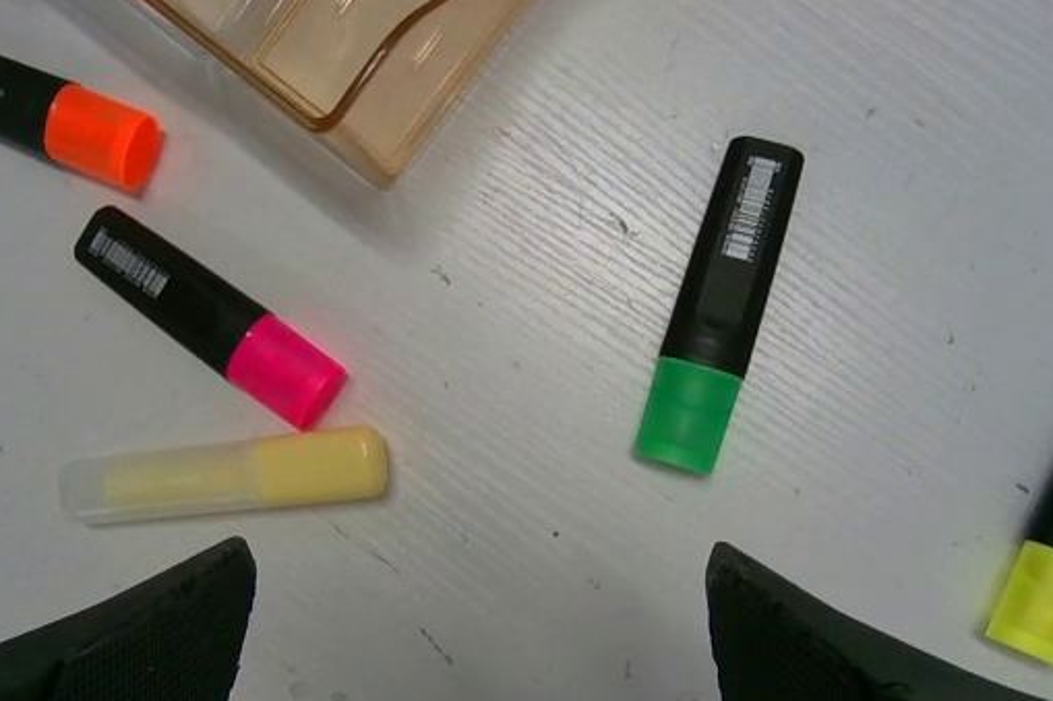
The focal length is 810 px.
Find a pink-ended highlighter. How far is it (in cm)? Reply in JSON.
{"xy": [209, 317], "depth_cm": 27.0}
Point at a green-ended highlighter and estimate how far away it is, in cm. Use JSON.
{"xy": [733, 261], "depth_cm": 24.8}
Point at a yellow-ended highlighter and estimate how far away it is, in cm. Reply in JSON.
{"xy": [334, 466], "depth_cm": 26.4}
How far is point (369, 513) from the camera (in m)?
0.279
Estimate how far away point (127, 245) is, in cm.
27.5
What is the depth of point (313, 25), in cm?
27.6
